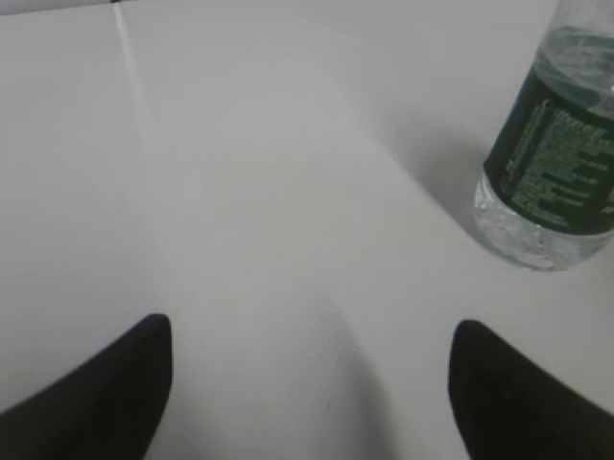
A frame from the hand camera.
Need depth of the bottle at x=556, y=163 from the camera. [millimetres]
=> The camera is 175 mm from the bottle at x=556, y=163.
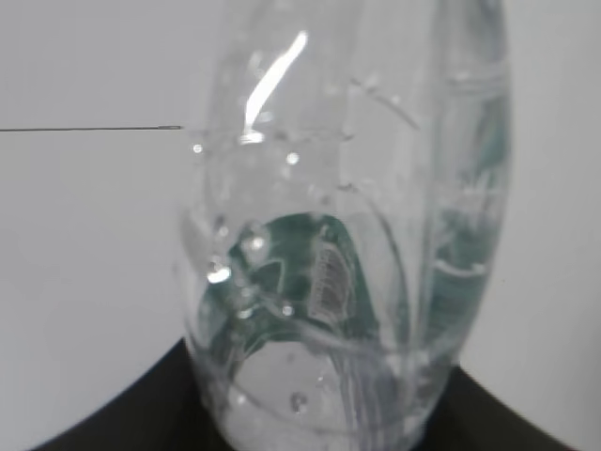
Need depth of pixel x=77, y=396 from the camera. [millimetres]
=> The camera is 362 mm from pixel x=77, y=396.
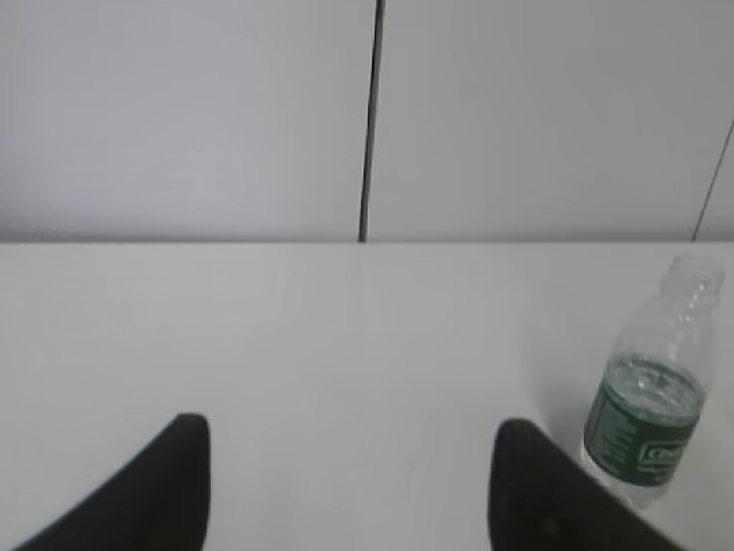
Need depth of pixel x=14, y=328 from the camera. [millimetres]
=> The camera is 561 mm from pixel x=14, y=328.
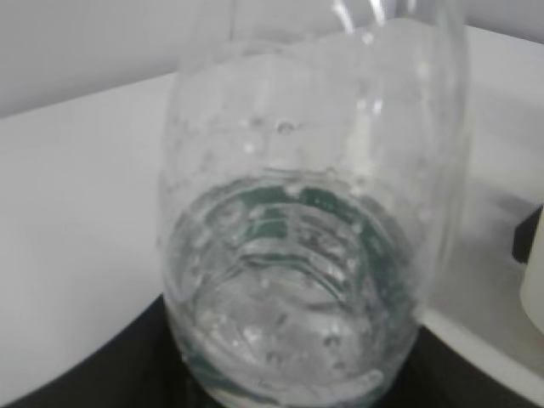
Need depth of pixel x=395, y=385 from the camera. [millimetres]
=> The camera is 89 mm from pixel x=395, y=385.
